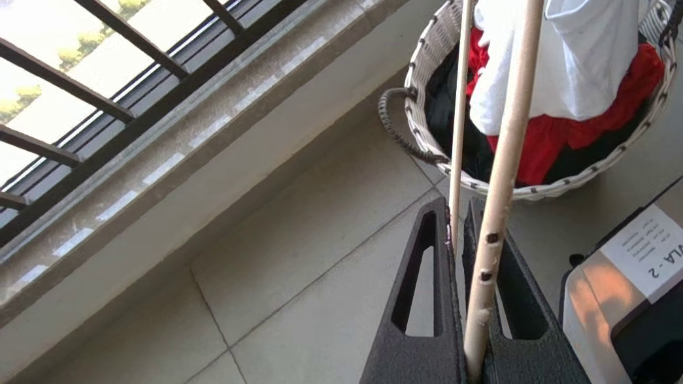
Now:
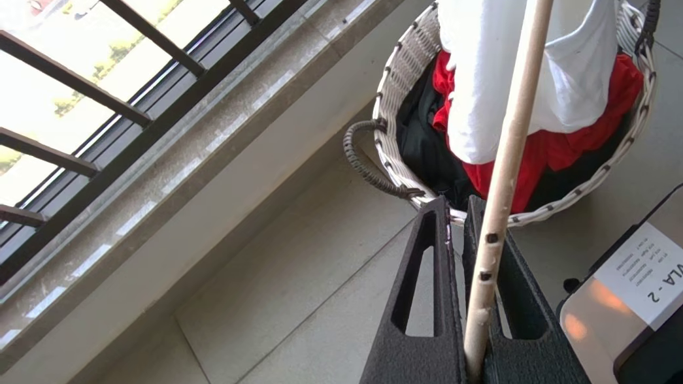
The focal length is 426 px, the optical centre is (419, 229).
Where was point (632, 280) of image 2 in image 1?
[635, 256]
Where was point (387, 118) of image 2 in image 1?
[417, 88]
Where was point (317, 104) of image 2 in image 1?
[346, 71]
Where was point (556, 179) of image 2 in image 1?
[574, 157]
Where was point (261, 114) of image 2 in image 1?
[294, 75]
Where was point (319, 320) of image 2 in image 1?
[330, 281]
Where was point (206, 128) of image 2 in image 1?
[239, 85]
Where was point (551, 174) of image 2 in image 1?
[569, 151]
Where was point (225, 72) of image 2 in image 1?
[259, 33]
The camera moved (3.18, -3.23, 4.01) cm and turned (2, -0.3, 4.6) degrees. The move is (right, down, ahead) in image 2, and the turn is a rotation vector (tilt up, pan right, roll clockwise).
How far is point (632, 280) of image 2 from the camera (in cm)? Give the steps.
Match in image 1: (635, 256)
Lens distortion: small
Without the rotation = (635, 256) rotated by (-2, 0.3, -4.6) degrees = (640, 253)
Disparity in y = 253 - 280 = -27 px
Pixels from centre = 253 - 229 = 24 px
Depth = (focal length * move down - pixels from centre * move ahead) / disparity = (426 * (-3.23) - 24 * 4.01) / (-27) = (-1375.98 - 96.24) / (-27) = -1472.22 / (-27) = 54.5 cm
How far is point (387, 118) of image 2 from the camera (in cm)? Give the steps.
Match in image 1: (417, 88)
Lens distortion: small
Without the rotation = (417, 88) rotated by (-2, 0.3, -4.6) degrees = (409, 105)
Disparity in x = 409 - 387 = 22 px
Pixels from centre = 409 - 419 = -10 px
Depth = (focal length * move right - pixels from centre * move ahead) / disparity = (426 * 3.18 - (-10) * 4.01) / 22 = (1354.68 - (-40.1)) / 22 = 1394.78 / 22 = 63.4 cm
